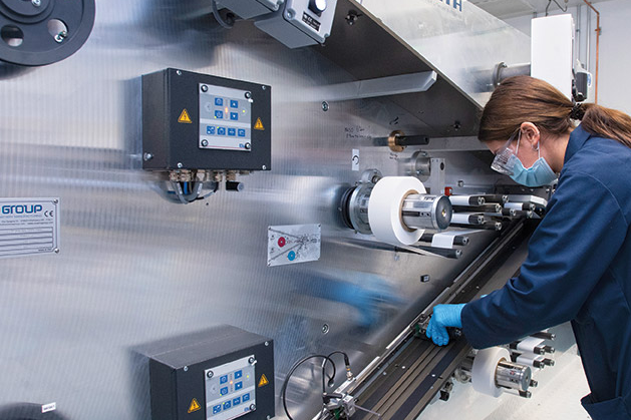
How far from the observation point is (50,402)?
2.76ft

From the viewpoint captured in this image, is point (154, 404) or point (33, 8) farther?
point (154, 404)

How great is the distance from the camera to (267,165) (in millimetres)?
1011

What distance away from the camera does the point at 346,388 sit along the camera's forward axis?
1.26 meters

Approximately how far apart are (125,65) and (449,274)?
3.82 ft

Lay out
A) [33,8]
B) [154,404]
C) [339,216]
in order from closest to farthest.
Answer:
[33,8], [154,404], [339,216]

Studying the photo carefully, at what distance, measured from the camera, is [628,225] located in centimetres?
94

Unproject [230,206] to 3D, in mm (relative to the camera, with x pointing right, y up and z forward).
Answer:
(-172, 6, 1056)

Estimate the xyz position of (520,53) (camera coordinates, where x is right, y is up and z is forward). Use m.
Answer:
(0.65, 0.50, 1.51)

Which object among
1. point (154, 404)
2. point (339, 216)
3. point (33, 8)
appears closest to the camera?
point (33, 8)

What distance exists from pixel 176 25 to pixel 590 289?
3.20 ft

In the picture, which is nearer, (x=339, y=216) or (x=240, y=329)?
(x=240, y=329)

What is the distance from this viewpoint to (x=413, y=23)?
1100 millimetres

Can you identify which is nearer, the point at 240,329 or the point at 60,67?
the point at 60,67

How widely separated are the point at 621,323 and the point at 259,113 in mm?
861

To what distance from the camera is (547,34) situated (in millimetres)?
1379

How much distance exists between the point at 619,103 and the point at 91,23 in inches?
163

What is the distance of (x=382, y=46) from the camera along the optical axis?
110 centimetres

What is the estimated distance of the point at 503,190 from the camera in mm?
1831

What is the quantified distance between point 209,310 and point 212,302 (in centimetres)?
2

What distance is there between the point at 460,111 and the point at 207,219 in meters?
0.80

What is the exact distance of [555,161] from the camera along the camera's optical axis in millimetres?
1219

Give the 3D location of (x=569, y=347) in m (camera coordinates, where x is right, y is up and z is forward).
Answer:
(1.37, -0.74, 2.52)
